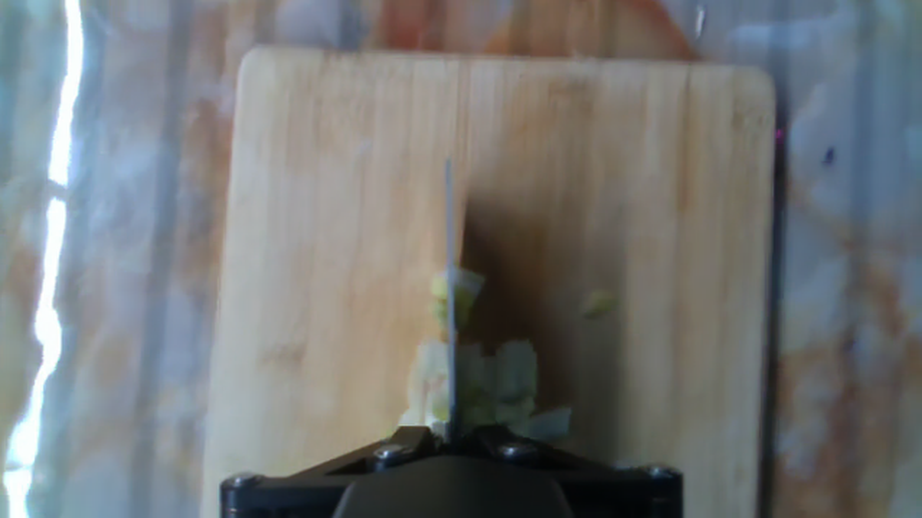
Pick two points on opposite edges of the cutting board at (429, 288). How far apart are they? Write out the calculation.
True span ≈ 23.4 cm
Endpoints: (220, 281), (764, 301)
Span in the image = √((764 - 220)² + (301 - 281)²) = 544 px
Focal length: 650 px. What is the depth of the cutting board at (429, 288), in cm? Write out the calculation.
Depth = focal length × true span / span in the image = 650 × 23.4 / 544 = 28.0 cm
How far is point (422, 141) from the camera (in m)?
0.284
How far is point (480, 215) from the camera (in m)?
0.283
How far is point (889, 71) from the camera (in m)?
0.301
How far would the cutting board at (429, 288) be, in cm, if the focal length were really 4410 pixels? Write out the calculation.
Depth = focal length × true span / span in the image = 4410 × 23.4 / 544 = 189.7 cm
